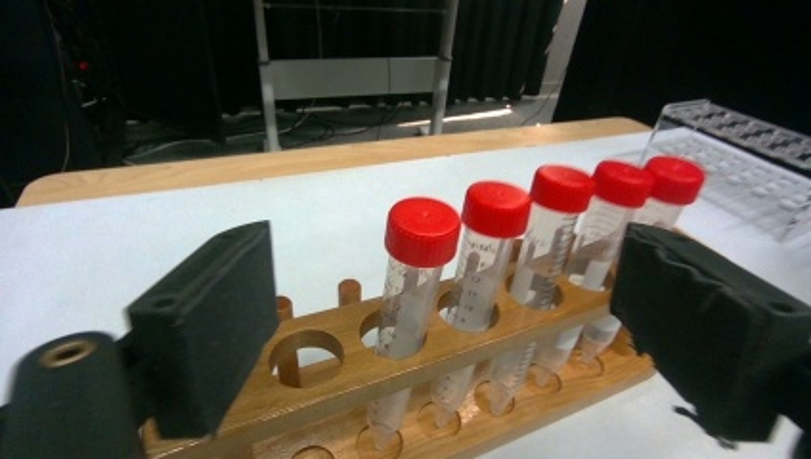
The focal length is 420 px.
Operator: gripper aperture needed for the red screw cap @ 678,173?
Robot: About 1.7 centimetres
